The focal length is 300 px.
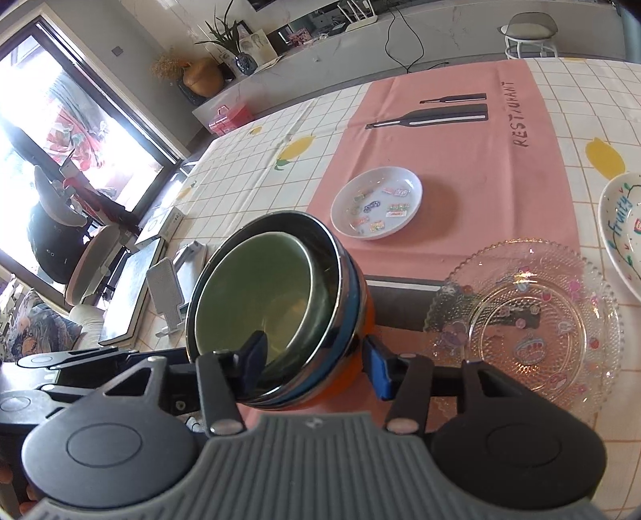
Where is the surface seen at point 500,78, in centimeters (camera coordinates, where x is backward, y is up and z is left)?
(-31.6, 28.5, -27.5)

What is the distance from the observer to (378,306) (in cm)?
24.2

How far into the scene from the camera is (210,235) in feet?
1.50

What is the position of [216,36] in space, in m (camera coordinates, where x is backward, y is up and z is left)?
(-1.584, 1.682, 0.715)

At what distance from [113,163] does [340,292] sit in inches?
123.66

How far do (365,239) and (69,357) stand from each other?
0.27 m

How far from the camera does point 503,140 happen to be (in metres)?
0.26

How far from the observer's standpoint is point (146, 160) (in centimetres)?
242.7

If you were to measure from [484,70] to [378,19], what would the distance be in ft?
4.41

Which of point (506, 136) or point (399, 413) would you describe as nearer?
point (399, 413)

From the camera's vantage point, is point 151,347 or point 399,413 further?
point 151,347

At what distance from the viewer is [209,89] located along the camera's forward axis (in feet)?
6.56

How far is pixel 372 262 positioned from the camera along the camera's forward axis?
10.59 inches

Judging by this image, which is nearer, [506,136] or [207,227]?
[506,136]

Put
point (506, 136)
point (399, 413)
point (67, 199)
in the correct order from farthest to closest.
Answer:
point (67, 199) → point (506, 136) → point (399, 413)

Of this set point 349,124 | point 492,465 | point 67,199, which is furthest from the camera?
point 67,199

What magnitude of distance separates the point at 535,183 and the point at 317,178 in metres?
0.27

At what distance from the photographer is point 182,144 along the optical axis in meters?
2.40

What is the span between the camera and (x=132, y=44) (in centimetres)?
170.3

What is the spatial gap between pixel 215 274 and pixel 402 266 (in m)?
0.15

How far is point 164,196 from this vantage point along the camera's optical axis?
2.37 metres

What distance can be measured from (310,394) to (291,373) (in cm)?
1.8

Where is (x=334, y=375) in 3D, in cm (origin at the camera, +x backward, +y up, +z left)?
(-13.7, -5.1, -0.9)
